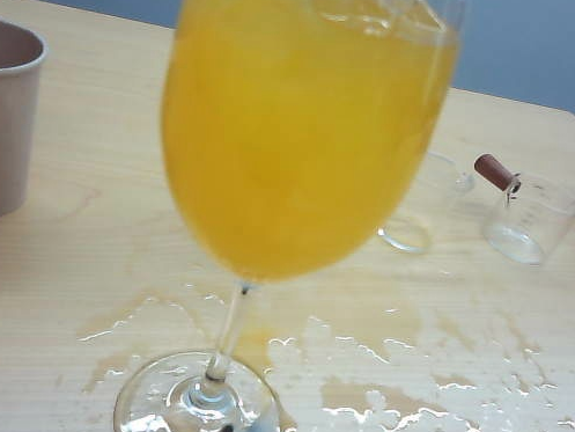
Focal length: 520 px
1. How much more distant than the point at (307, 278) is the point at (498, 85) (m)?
1.578
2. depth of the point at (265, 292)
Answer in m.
0.316
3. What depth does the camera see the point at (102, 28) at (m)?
0.601
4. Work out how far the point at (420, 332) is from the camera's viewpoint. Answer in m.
0.326
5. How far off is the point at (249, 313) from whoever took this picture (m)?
0.298
